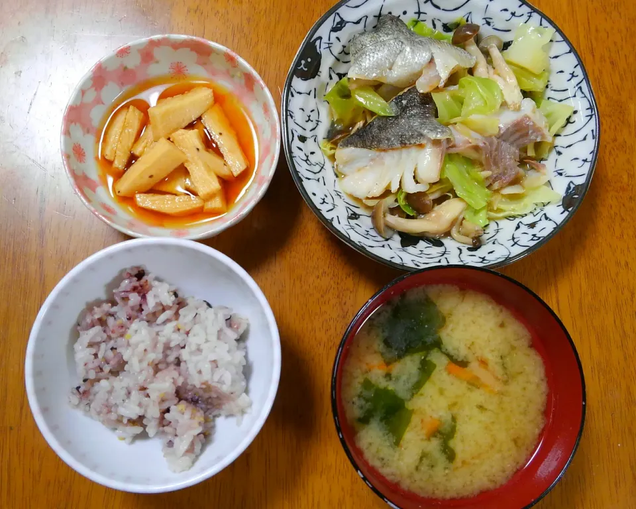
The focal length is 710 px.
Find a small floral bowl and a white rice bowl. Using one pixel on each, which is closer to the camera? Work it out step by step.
Small floral bowl: at (147, 68), depth: about 37.4 cm
White rice bowl: at (164, 378), depth: about 32.2 cm
Depths: 32.2 < 37.4
Answer: white rice bowl
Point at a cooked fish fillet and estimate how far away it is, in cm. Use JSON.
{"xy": [401, 54], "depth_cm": 34.7}
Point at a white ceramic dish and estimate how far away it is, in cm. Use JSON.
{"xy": [61, 364], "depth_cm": 32.7}
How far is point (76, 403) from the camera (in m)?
0.324
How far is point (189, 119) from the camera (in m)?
0.374
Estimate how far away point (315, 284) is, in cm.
37.0
